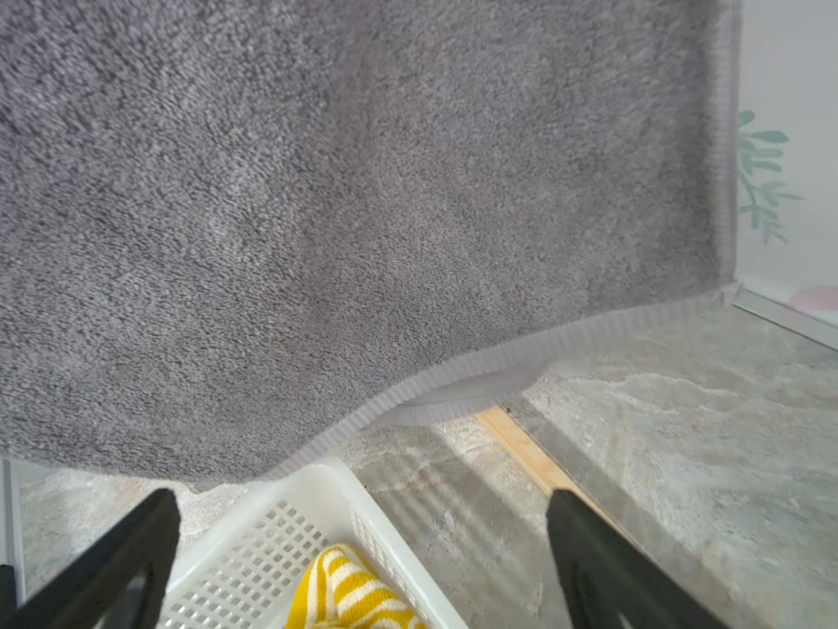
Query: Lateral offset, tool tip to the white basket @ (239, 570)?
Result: 3.8 in left
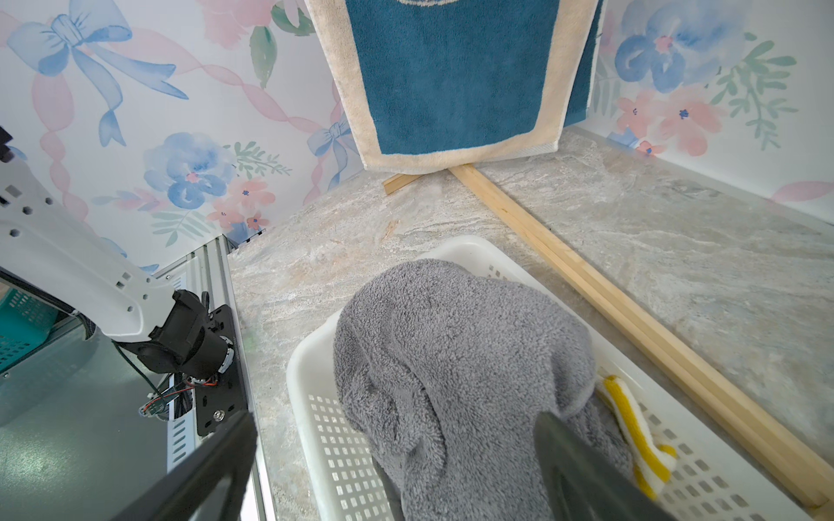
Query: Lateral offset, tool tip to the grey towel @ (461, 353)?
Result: 1.6 in right
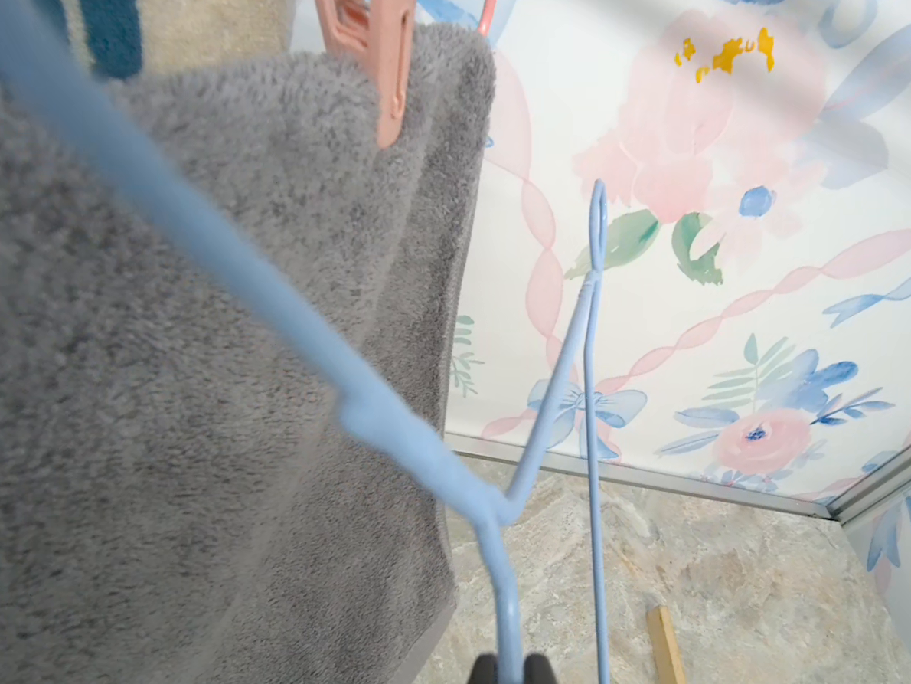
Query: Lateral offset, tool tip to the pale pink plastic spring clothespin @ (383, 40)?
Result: 1.1 in left
